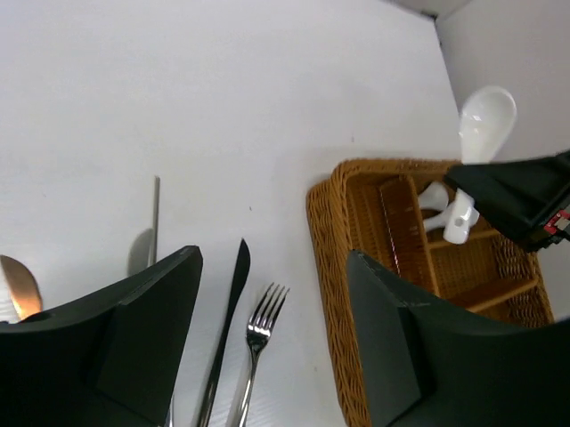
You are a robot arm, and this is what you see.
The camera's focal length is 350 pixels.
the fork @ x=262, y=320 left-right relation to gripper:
Left.
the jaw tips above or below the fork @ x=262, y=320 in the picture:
Above.
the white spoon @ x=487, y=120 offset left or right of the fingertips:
19 cm right.
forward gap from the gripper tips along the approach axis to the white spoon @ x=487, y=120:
18 cm.
